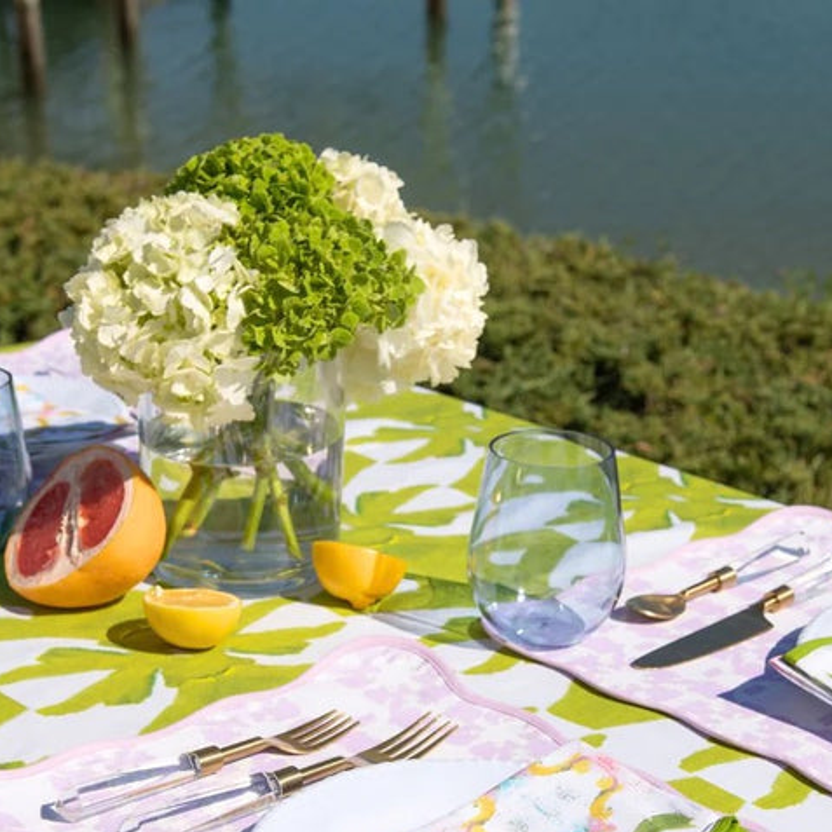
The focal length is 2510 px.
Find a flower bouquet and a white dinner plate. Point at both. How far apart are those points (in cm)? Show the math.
Flower bouquet: at (265, 340), depth ≈ 145.1 cm
White dinner plate: at (436, 797), depth ≈ 129.7 cm
Difference across the image ≈ 27.4 cm
Depth difference = 145.1 − 129.7 = 15.4 cm
Straight-line distance = √(difference across the image² + depth difference²) = √(27.4² + 15.4²) = 31.4 cm
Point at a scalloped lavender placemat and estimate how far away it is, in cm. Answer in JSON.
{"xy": [747, 670], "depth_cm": 149.2}
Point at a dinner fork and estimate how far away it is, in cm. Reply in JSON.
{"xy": [271, 789], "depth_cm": 131.0}
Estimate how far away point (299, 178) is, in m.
1.478
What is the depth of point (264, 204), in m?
1.470
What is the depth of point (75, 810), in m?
1.281
